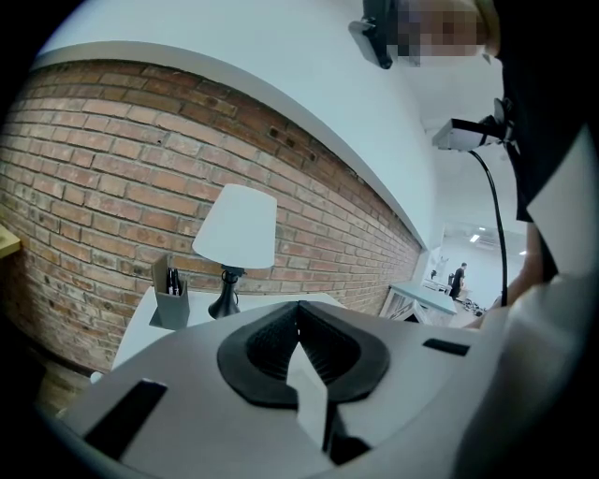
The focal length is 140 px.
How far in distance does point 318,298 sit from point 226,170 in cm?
68.5

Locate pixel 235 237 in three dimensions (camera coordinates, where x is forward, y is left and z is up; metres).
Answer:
(0.273, 0.132, 0.001)

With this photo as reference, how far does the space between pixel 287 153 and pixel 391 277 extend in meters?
1.717

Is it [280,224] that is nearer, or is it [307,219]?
[280,224]

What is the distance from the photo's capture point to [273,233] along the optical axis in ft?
1.160

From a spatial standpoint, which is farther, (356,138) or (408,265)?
(408,265)

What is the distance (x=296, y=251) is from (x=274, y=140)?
0.448m

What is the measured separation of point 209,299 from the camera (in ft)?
1.292

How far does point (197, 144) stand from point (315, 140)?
46.1 centimetres

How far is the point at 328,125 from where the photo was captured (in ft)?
1.328

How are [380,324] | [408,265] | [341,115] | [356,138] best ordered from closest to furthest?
[380,324] < [341,115] < [356,138] < [408,265]

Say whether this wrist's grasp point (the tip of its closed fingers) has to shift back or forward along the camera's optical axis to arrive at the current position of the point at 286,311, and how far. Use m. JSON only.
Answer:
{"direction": "back", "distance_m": 0.018}

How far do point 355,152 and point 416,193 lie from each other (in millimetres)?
1070

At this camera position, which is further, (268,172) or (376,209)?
(376,209)

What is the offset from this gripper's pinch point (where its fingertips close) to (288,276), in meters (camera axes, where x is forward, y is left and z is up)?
(0.502, 0.058, -0.118)

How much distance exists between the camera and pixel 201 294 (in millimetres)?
402

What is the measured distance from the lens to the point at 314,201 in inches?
24.13

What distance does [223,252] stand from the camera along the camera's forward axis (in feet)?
0.849

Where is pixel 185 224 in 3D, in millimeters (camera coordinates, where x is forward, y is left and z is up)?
(359, 345, 39)

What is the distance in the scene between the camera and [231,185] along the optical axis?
290 millimetres

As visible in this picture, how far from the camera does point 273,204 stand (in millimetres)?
341

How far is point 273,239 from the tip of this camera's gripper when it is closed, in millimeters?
260

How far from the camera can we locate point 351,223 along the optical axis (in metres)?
0.792

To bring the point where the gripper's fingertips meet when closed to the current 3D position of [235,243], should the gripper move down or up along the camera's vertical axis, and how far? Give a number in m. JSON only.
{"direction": "up", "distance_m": 0.041}

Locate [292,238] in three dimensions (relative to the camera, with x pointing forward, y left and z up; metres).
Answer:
(0.585, 0.031, -0.001)

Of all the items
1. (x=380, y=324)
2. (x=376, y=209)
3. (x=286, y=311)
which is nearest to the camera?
(x=380, y=324)

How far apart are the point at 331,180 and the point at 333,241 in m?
0.314
